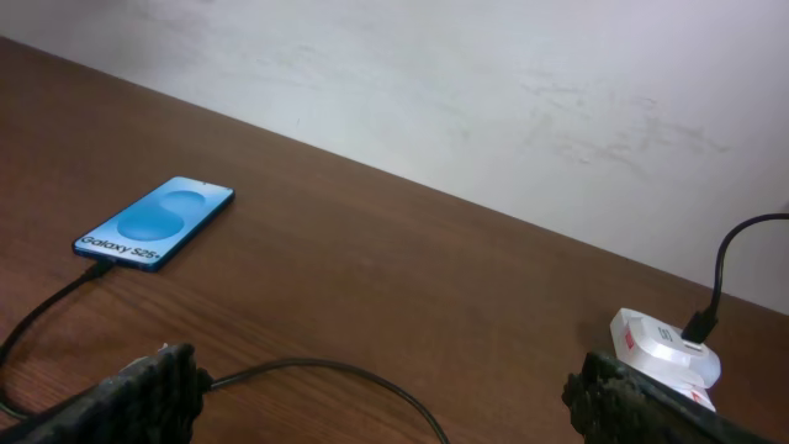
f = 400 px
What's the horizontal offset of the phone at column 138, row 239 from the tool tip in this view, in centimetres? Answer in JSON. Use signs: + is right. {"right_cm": -22.9}
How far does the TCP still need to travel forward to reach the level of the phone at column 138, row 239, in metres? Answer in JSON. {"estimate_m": 0.246}
